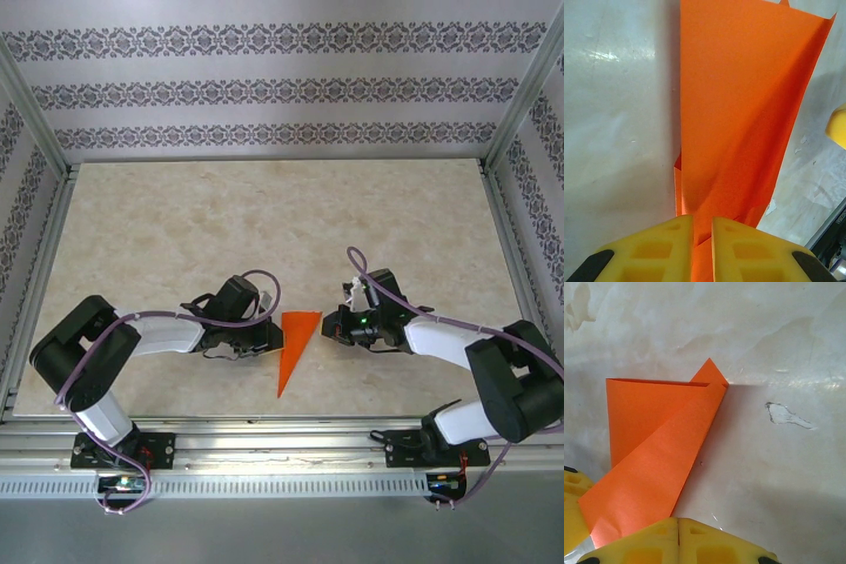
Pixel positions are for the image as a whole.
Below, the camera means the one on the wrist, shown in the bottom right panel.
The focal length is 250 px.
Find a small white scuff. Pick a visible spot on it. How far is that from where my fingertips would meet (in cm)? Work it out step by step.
Where the fingertips would meet: at (677, 531), depth ≈ 9.3 cm
Small white scuff: at (786, 416), depth ≈ 8.5 cm
Ahead = object depth − fingertip depth = 8.5 − 9.3 = -0.8 cm
Right of the fingertips ≈ 3.8 cm
Down from the fingertips ≈ -4.2 cm
Straight-line distance = √(ahead² + right² + down²) = √((-0.8)² + 3.8² + (-4.2)²) = 5.7 cm
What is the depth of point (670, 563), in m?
0.061
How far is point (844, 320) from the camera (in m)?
0.069
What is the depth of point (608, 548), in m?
0.068
